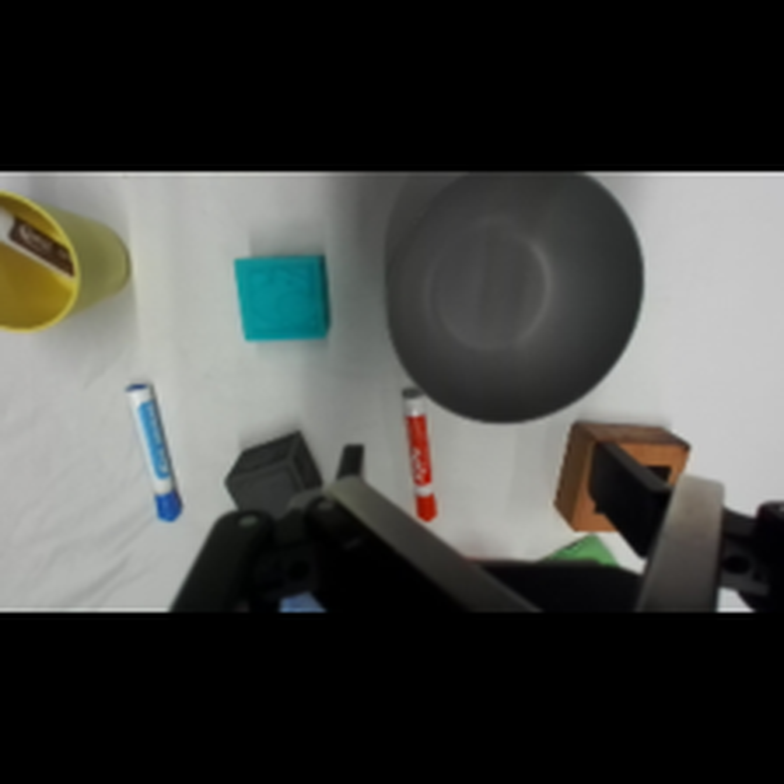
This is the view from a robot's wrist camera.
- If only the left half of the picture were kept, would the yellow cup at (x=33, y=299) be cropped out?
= no
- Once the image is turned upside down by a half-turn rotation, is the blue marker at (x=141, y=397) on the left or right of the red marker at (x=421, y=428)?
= right
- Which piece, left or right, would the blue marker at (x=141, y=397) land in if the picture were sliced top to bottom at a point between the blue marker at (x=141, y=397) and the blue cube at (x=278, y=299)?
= left
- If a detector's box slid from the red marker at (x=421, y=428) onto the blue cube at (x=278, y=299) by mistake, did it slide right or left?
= left
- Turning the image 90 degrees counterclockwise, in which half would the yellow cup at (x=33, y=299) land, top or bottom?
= bottom
